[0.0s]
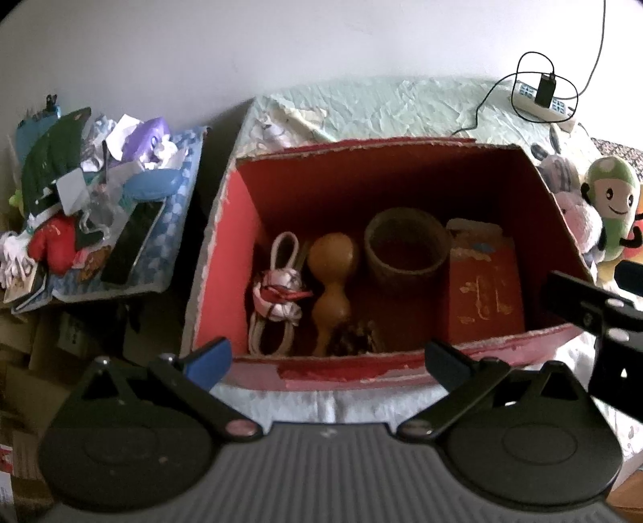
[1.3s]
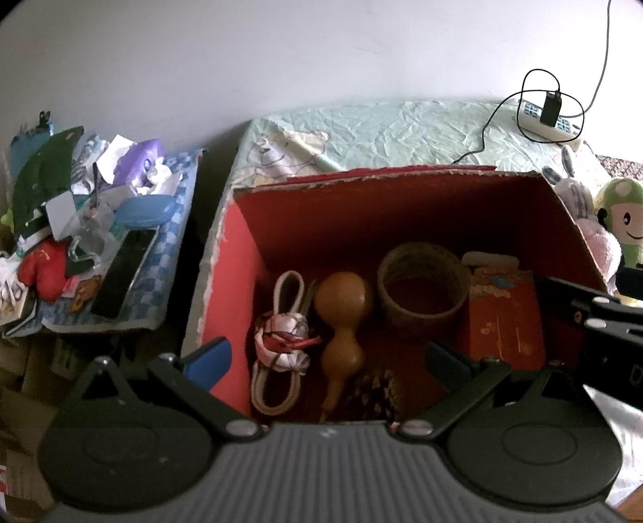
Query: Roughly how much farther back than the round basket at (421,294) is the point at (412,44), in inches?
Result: 6.9in, approximately.
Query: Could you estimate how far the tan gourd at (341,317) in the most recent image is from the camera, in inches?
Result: Close to 10.3in.
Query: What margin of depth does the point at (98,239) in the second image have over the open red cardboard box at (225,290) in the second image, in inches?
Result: The point at (98,239) in the second image sits 7.0in further back.
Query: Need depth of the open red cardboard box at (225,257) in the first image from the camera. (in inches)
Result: Close to 9.4in.
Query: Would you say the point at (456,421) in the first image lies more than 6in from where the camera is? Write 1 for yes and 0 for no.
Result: 0
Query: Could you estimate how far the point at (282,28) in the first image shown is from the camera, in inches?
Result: 18.8in.
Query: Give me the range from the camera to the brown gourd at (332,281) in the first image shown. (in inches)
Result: The brown gourd at (332,281) in the first image shown sits about 11.6in away.
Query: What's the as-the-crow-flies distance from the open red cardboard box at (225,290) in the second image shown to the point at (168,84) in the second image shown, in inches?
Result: It comes to 23.3in.
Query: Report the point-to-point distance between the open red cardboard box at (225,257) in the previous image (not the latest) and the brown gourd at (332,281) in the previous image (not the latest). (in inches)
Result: About 4.2in, straight-line.
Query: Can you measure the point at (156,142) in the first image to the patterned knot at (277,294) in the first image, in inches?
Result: 20.1in or so.
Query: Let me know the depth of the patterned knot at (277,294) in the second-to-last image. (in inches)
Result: Close to 10.9in.
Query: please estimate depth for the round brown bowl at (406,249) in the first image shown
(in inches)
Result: The camera is 13.2in from the round brown bowl at (406,249) in the first image shown.
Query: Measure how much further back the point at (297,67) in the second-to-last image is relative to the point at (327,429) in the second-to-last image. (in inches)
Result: Approximately 19.8in.
